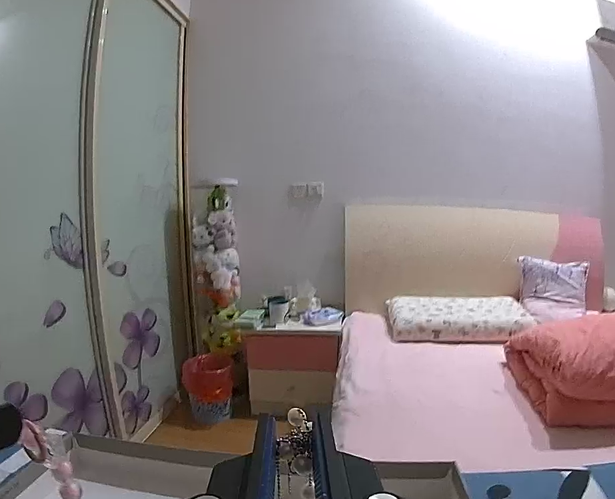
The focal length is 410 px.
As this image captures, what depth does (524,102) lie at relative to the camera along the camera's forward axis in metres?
1.973

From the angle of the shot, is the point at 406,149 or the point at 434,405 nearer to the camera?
the point at 434,405

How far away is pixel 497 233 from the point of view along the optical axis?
6.440ft

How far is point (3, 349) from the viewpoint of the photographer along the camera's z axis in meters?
0.931

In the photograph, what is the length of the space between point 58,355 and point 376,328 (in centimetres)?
132.0

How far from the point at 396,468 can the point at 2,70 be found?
1.389 meters

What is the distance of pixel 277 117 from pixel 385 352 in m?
1.364

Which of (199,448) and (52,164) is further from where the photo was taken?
(199,448)

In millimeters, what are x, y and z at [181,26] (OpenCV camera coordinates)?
(-719, -1369, 2123)

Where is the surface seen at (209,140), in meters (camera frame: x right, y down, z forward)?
(-0.536, -0.626, 2.212)

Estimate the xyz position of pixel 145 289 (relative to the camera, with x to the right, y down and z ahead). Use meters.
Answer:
(-0.740, 0.167, 1.781)

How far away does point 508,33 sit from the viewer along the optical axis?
1959 millimetres

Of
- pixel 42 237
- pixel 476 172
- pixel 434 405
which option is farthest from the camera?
pixel 476 172

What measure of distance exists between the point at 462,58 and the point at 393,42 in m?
0.389

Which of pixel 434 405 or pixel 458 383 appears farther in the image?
pixel 458 383

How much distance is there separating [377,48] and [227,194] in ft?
3.799

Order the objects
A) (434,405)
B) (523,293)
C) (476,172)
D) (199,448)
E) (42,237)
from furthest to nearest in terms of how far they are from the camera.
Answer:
(476,172), (523,293), (199,448), (42,237), (434,405)

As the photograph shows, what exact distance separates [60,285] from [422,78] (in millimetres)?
1972

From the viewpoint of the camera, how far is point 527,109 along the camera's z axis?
197.3cm

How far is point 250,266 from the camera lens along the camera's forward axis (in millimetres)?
2209

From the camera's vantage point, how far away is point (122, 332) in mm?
1561

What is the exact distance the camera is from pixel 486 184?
2028mm

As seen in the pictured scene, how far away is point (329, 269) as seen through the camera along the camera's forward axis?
2.155 meters
